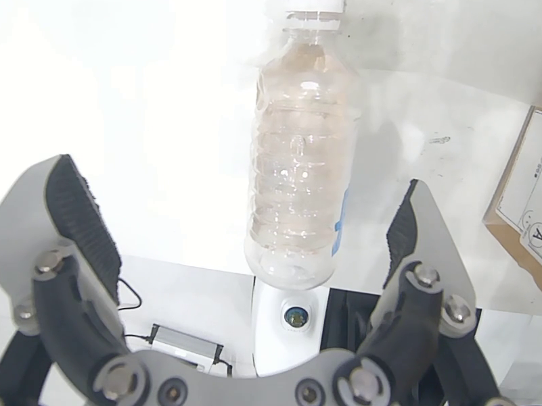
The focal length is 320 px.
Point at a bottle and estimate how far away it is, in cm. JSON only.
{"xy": [308, 112], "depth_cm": 17.2}
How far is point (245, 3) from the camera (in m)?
0.200
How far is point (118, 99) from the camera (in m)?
0.238
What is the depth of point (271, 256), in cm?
20.5
